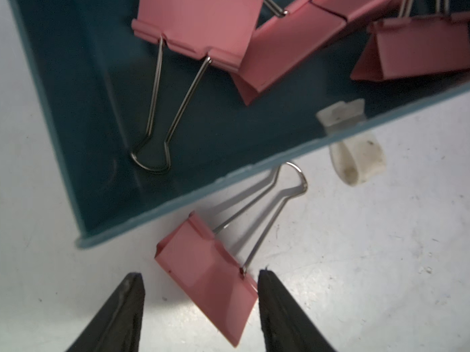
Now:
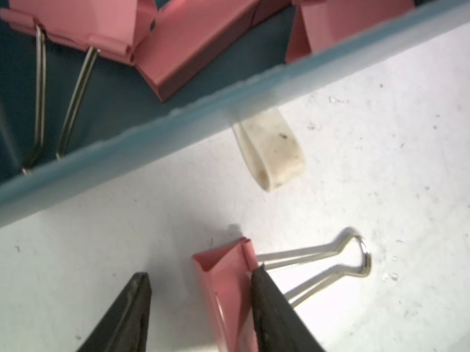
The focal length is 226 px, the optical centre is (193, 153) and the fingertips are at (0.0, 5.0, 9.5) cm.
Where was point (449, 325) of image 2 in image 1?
out of view
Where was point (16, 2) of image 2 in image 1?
[145, 15]
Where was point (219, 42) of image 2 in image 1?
[303, 61]
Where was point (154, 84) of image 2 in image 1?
[256, 91]
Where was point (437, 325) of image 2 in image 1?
[462, 314]
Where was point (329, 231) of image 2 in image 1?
[376, 226]
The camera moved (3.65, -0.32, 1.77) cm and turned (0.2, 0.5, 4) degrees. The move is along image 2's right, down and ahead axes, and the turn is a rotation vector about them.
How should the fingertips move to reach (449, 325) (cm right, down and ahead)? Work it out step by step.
Match in image 1: out of view, so can't triangulate
Depth ≈ 10.7 cm
Right of the camera ≈ 12.2 cm
Down from the camera ≈ 7.7 cm
From the fingertips = (right, down, depth) − fingertips = (12.2, 7.7, 10.7) − (0.0, 5.0, 9.5) = (12.2, 2.7, 1.2) cm
Between the fingers? no
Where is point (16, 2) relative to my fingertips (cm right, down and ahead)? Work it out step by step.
Match in image 1: (145, 15)
Lens distortion: small
With the camera's turn undone = (145, 15) rotated by (-0.2, -0.5, -4) degrees = (134, 20)
Disparity in x = 134 − 16 = 118 px
Pixels from centre = 134 − 193 = -59 px
Depth = (focal length × move right − pixels from centre × move ahead) / disparity = (226 × 3.65 − (-59) × 1.77) / 118 = (824.9 − (-104.43)) / 118 = 929.33 / 118 = 7.9 cm
Right of the camera ≈ -6.2 cm
Down from the camera ≈ -5.0 cm
From the fingertips = (right, down, depth) − fingertips = (-6.2, -5.0, 7.9) − (0.0, 5.0, 9.5) = (-6.2, -10.0, -1.6) cm
Between the fingers? no
